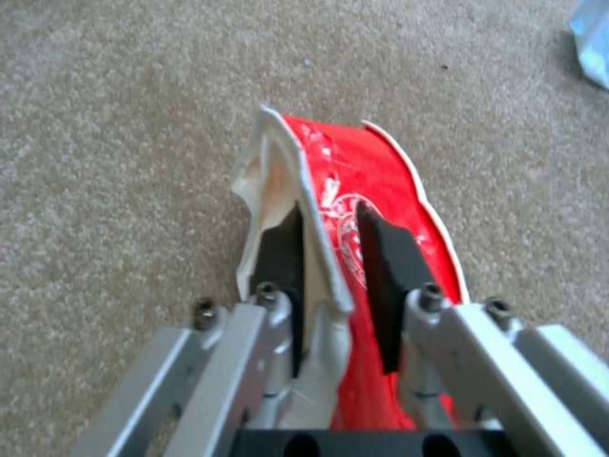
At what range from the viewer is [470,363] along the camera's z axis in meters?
0.067

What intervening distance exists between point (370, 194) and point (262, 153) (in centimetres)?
5.5

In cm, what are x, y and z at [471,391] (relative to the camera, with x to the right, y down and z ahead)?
(3.6, 2.7, 6.6)

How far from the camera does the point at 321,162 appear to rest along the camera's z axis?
143 mm

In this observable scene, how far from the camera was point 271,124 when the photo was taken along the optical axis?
147mm

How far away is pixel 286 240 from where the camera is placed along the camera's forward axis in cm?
10.9

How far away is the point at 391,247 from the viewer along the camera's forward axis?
10.3cm

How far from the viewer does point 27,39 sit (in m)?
0.214

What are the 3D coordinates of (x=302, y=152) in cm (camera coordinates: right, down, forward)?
(-0.1, -2.4, 13.4)

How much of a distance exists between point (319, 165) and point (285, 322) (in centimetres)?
7.0

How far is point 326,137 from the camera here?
5.89 inches

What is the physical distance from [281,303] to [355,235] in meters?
0.055

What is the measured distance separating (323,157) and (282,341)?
77 millimetres

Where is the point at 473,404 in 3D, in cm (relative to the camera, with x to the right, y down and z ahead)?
(3.6, 2.9, 6.6)

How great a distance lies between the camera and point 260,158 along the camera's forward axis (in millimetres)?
156

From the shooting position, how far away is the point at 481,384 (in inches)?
2.49

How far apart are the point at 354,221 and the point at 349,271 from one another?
0.061 ft

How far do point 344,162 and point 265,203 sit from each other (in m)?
0.041
